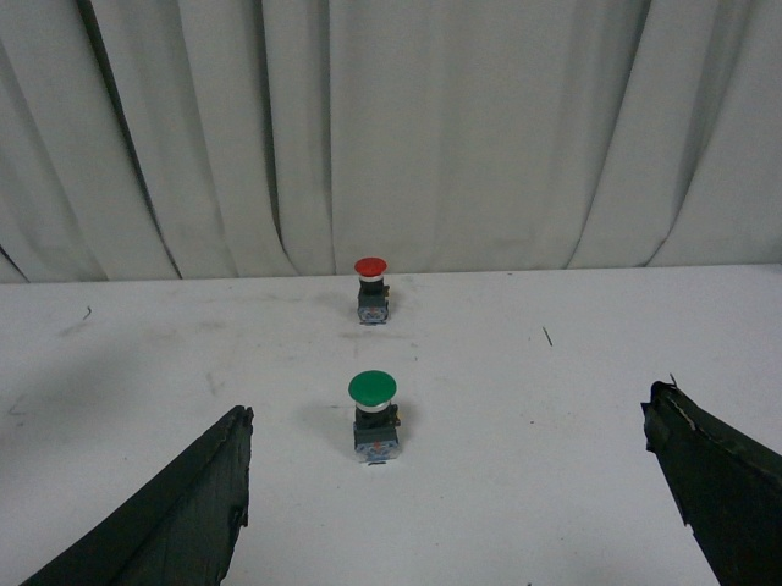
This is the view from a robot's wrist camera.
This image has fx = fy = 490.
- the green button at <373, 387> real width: 3.6 cm
